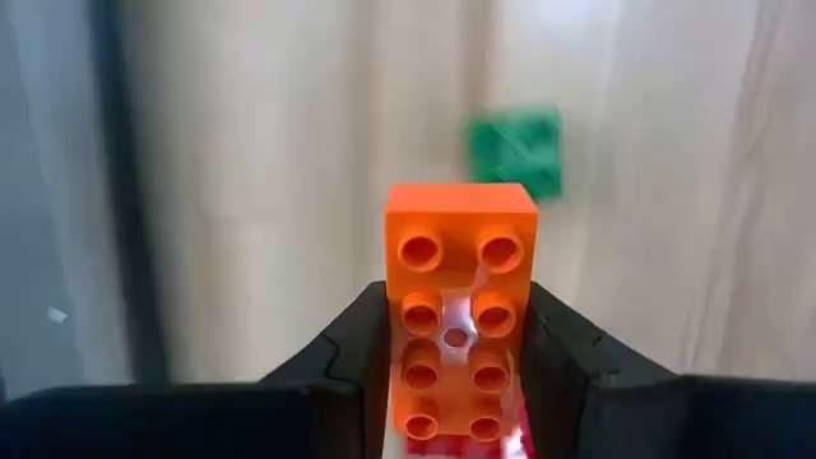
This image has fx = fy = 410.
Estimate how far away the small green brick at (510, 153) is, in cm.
15.5
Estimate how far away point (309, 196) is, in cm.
17.9
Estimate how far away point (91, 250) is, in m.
0.194
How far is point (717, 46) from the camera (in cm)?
14.7
